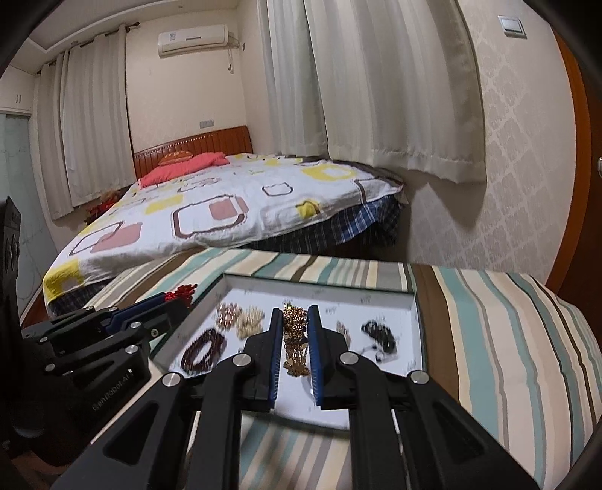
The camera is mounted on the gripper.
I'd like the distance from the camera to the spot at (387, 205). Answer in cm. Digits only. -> 89.5
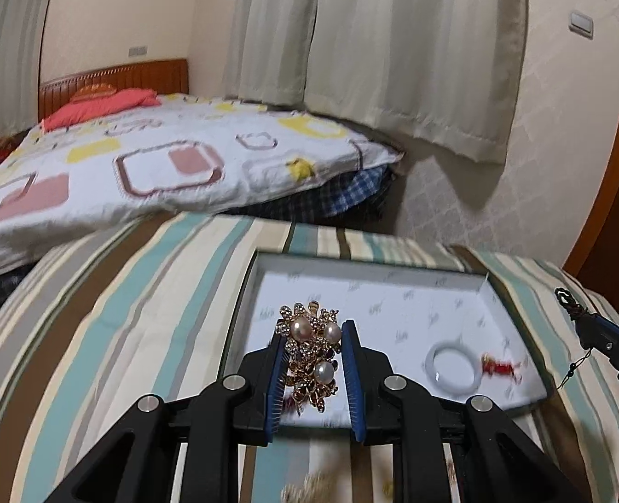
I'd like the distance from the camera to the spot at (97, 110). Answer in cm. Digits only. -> 132.0
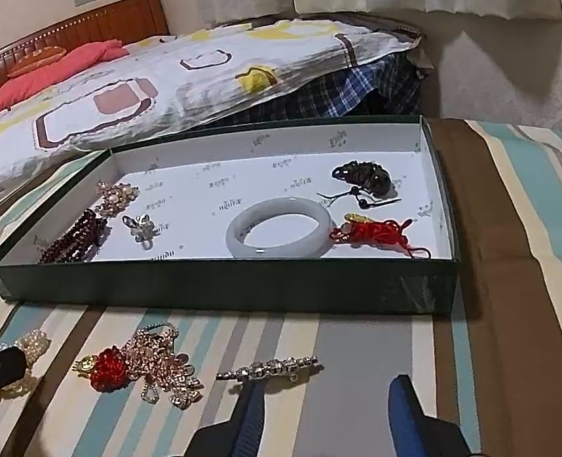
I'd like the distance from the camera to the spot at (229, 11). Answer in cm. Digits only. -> 143.6
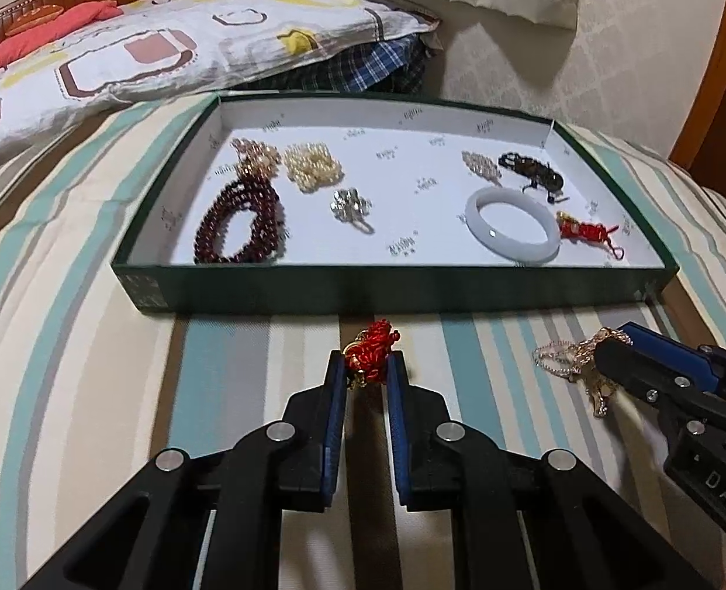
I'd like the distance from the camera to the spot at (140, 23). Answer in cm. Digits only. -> 61.9
